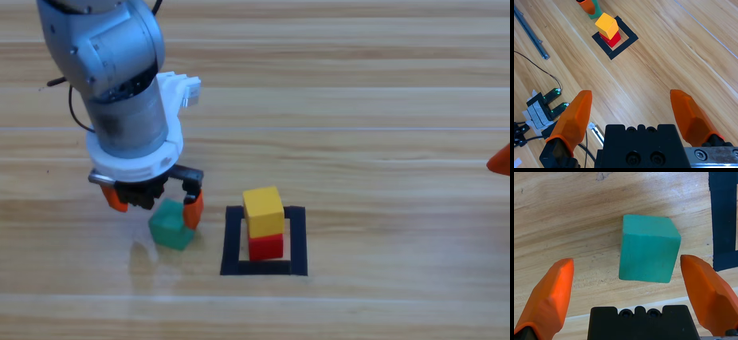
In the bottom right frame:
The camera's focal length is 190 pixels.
Operator: I'd like the distance from the camera to the spot at <602, 181>. Roughly is fine. Say it as you would aloud.
Robot: Fifteen centimetres.
Operator: From this vantage point, how far off is the spot at <579, 250>? Roughly is fine. Say it as you would aloud.
Robot: Eighteen centimetres.
Operator: How far from the camera would you say the cube at <649, 249> is? Roughly is fine. Say it as you would aloud.
Robot: Thirteen centimetres.
Operator: The spot at <662, 231> — depth? Roughly is fine. Say it as you would aloud.
Robot: Thirteen centimetres.
Operator: what depth is the spot at <620, 286> at
Roughly is fine. Say it as you would aloud.
Robot: Twenty centimetres.
Operator: Give me the range from the camera to the spot at <617, 191>. Roughly is fine. Say it as you would aloud.
Robot: Fifteen centimetres.
Operator: Give an estimate of the distance between the cube at <649, 249> and the spot at <620, 286>. Roughly is fine. Say it as you would aloud.
Robot: Eight centimetres.
Operator: Which lies at a shorter distance from the camera: the spot at <736, 336> or the spot at <583, 213>?
Robot: The spot at <736, 336>.
